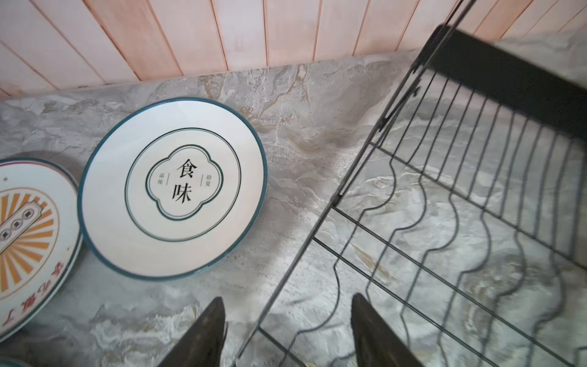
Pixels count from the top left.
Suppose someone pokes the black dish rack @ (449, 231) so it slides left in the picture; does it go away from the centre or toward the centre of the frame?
toward the centre
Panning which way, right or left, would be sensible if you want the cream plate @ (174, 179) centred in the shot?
left
